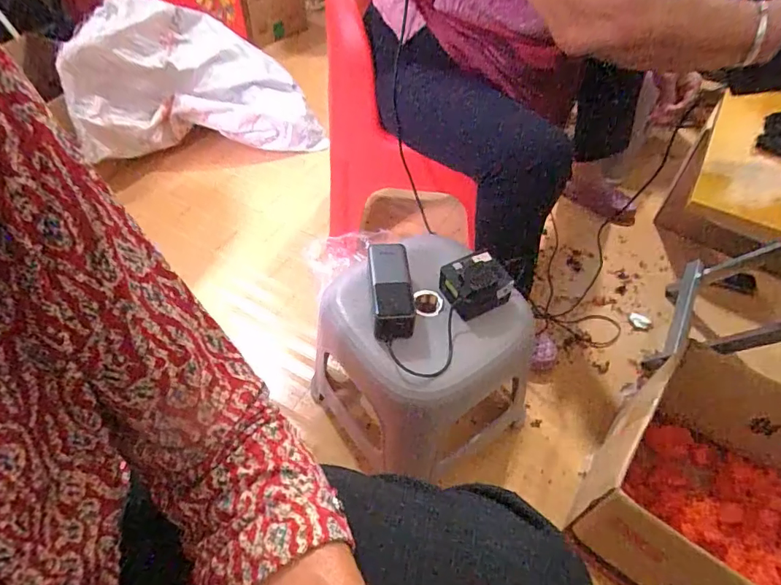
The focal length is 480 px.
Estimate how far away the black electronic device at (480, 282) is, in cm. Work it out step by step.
Edges: (445, 298), (505, 269)
Actual size ≈ 9.2 cm
Size in the image = √((505 − 445)² + (298 − 269)²) = 67 px
Distance = focal length × actual size ÷ size in the image = 480 × 9.2 ÷ 67 = 65.9 cm
